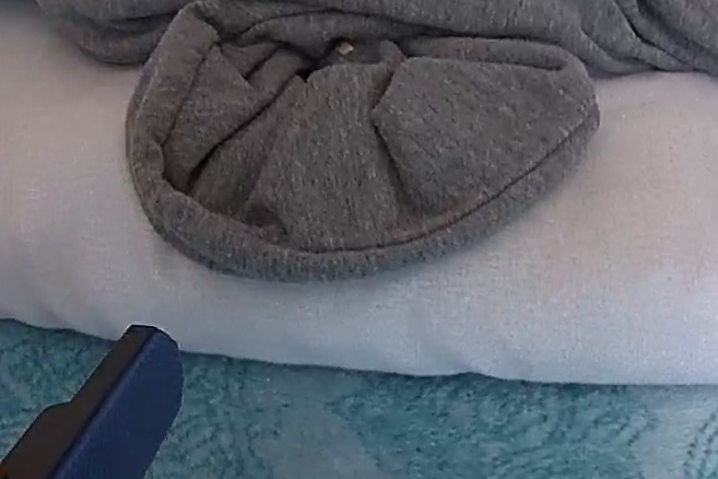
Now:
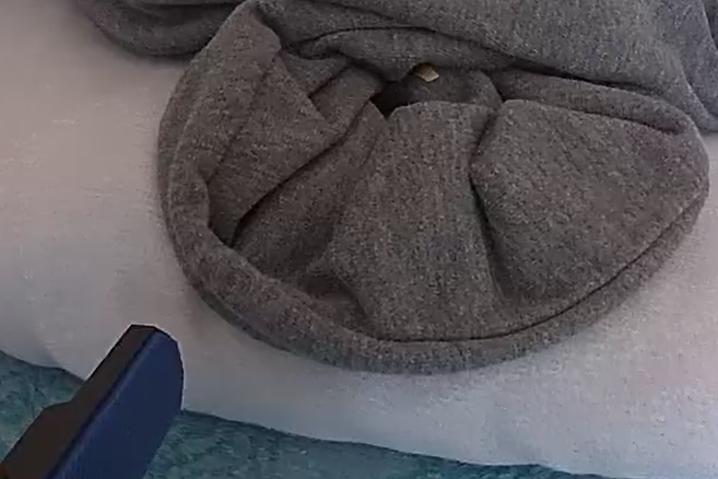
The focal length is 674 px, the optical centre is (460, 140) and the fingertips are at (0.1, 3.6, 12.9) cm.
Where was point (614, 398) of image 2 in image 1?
[517, 298]
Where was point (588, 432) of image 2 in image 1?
[498, 331]
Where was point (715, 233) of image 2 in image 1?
[607, 154]
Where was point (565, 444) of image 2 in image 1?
[480, 344]
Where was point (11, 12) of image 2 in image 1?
[4, 44]
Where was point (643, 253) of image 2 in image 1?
[529, 170]
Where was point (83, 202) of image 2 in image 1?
[68, 179]
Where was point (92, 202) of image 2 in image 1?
[75, 178]
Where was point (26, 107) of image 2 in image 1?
[12, 113]
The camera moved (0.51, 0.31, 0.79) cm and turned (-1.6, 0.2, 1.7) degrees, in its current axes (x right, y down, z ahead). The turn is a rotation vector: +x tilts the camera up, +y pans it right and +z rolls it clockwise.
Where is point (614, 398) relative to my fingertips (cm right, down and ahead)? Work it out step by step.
In image 1: (517, 298)
Lens distortion: too large to triangulate
Depth by eye ~ 15.0 cm
Right of the camera ~ 3.7 cm
Down from the camera ~ 6.2 cm
From the fingertips = (right, down, depth) - fingertips = (3.7, 6.2, 15.0) - (0.1, 3.6, 12.9) = (3.6, 2.6, 2.1) cm
Between the fingers? no
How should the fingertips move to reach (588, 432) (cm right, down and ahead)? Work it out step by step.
In image 1: (498, 331)
Lens distortion: too large to triangulate
Depth by eye ~ 14.9 cm
Right of the camera ~ 3.1 cm
Down from the camera ~ 7.0 cm
From the fingertips = (right, down, depth) - fingertips = (3.1, 7.0, 14.9) - (0.1, 3.6, 12.9) = (3.0, 3.4, 2.0) cm
Between the fingers? no
